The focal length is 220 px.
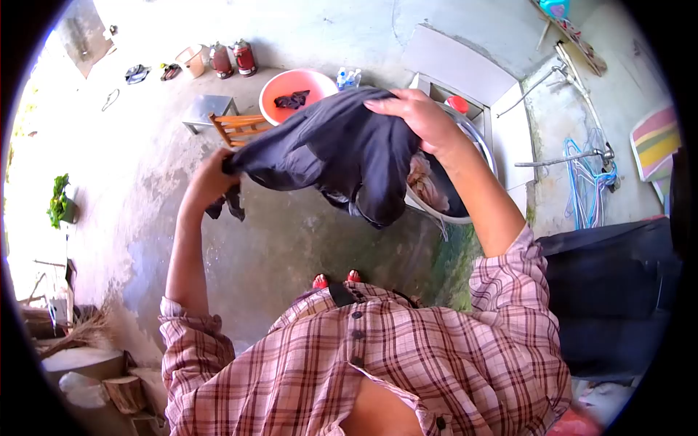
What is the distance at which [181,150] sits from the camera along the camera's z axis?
1.39m

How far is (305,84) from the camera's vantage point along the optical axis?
1.11 meters

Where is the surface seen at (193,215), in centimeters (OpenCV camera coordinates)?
(-23.3, 1.5, 28.1)

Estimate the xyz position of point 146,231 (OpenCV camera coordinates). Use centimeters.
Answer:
(-158.1, 21.2, 122.5)

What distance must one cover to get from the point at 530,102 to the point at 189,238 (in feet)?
5.70

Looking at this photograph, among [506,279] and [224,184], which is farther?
[224,184]

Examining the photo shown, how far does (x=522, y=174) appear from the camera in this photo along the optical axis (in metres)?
0.95

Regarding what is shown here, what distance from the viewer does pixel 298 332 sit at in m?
0.23

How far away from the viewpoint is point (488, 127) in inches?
54.43

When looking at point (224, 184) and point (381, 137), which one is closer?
point (381, 137)

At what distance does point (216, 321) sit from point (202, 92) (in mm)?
2134

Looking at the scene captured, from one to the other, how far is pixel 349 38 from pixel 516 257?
1699 millimetres

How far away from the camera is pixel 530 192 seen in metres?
0.89

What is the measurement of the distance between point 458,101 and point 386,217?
1306 millimetres

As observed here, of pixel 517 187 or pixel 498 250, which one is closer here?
pixel 498 250

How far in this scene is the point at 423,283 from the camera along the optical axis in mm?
1439

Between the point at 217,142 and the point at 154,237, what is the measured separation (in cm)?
90.8

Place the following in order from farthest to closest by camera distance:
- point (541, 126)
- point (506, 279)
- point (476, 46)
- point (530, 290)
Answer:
point (476, 46)
point (541, 126)
point (506, 279)
point (530, 290)

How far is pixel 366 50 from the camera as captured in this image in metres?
1.41

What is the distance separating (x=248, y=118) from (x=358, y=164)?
3.485ft

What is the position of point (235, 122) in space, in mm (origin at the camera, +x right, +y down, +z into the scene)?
(-691, -512, 1192)

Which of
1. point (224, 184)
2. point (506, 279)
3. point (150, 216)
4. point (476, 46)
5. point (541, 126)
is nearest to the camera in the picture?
point (506, 279)

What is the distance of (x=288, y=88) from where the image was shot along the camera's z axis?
3.572 feet
